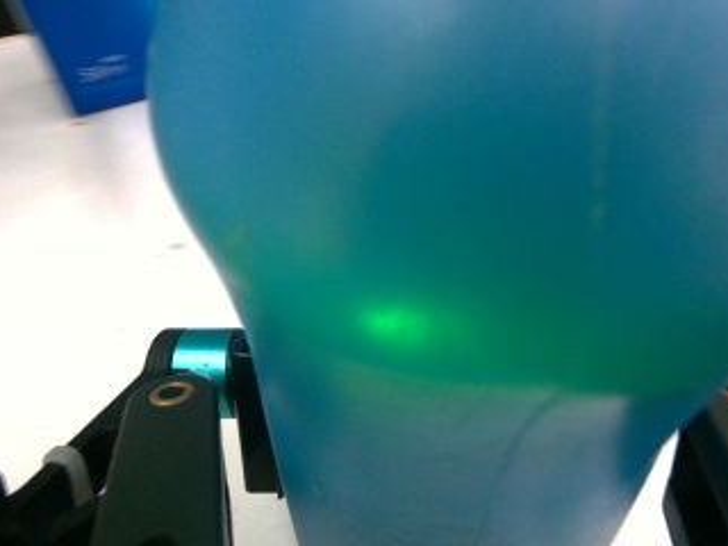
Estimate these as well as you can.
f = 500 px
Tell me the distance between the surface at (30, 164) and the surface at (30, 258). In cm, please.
I'd say 10.7cm.

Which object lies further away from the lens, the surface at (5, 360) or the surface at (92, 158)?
It would be the surface at (92, 158).

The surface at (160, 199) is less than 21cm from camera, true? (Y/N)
N

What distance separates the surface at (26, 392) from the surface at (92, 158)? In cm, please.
Straight line: 20.0cm.

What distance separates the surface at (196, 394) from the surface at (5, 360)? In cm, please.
About 22.2cm, straight-line.

